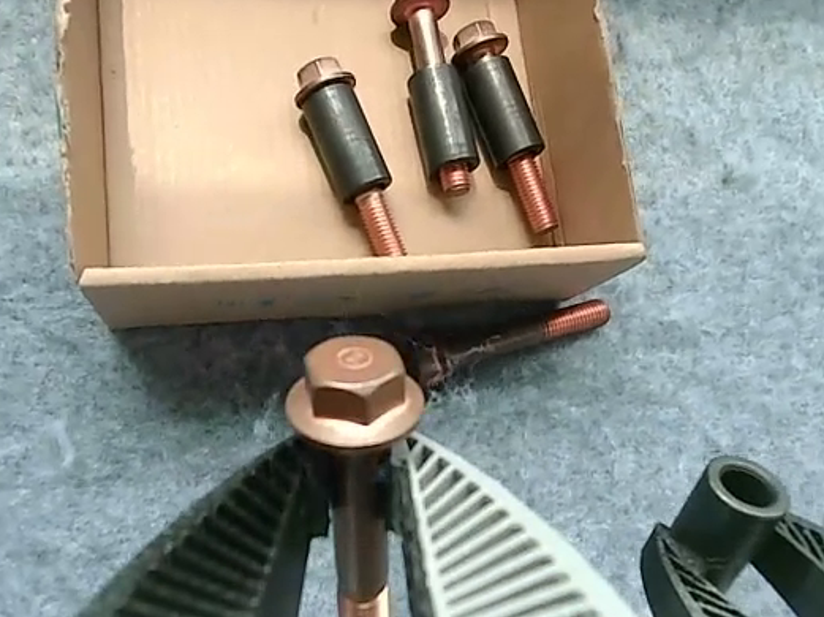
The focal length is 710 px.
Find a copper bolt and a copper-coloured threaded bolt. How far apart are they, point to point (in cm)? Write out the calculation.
Copper bolt: at (579, 318), depth ≈ 24.2 cm
Copper-coloured threaded bolt: at (527, 179), depth ≈ 24.2 cm
Gap in the image plane ≈ 5.0 cm
Depth gap = 24.2 - 24.2 = 0.0 cm
Total distance = √(gap in the image plane² + depth gap²) = √(5.0² + 0.0²) = 5.0 cm
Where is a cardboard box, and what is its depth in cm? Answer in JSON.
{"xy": [207, 219], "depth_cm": 22.6}
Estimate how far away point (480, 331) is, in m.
0.233
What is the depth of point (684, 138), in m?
0.274
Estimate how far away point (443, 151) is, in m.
0.232
